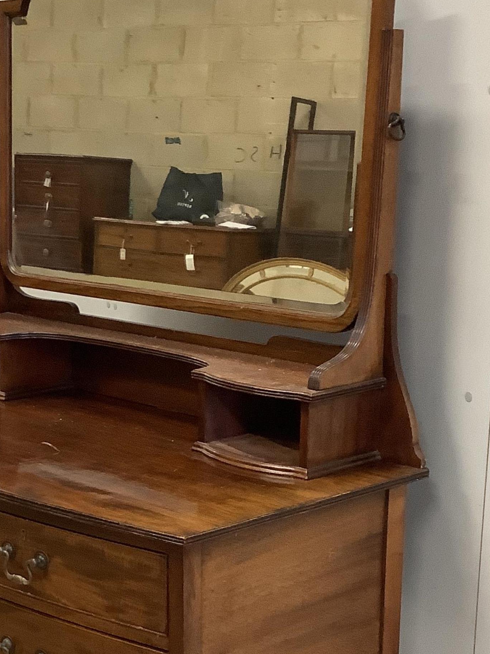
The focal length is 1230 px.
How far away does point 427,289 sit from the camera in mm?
1983

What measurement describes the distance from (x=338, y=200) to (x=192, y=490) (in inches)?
20.0

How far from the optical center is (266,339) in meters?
2.26

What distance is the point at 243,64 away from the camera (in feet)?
6.81

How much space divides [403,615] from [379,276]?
0.59 m

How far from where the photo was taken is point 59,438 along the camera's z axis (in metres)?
2.03

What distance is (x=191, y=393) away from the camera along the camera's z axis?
220 centimetres

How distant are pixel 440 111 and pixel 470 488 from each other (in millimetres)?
572

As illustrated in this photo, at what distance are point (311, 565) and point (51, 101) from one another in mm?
1104

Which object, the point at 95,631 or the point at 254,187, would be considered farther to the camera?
the point at 254,187

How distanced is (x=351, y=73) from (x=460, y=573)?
0.79 meters

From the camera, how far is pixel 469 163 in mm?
1893

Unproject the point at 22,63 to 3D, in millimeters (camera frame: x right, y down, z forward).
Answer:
(-435, -511, 2456)

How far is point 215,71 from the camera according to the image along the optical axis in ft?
6.97

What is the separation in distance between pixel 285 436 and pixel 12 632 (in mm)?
533

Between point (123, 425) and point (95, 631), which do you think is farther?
point (123, 425)

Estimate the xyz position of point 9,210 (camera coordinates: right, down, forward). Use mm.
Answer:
(-476, -234, 2507)

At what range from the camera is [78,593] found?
169 centimetres

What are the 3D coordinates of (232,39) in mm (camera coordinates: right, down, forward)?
(-23, -465, 2091)

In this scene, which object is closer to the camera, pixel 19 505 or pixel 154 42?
pixel 19 505

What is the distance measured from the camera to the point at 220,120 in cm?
211
